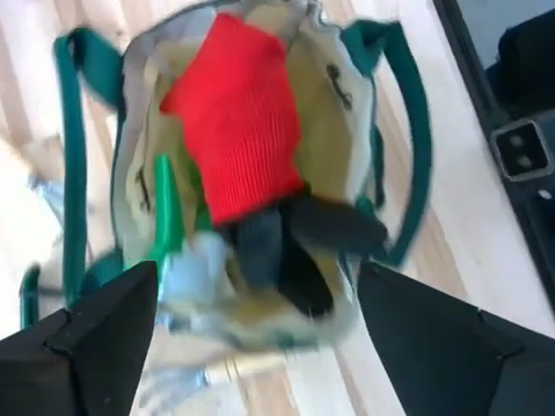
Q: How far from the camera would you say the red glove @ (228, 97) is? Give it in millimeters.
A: 183 mm
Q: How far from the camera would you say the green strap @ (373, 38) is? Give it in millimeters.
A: 186 mm
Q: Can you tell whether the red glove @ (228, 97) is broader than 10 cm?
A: no
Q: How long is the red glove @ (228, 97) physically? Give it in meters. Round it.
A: 0.09 m
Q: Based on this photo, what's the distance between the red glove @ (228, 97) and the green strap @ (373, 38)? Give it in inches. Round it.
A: 3 in
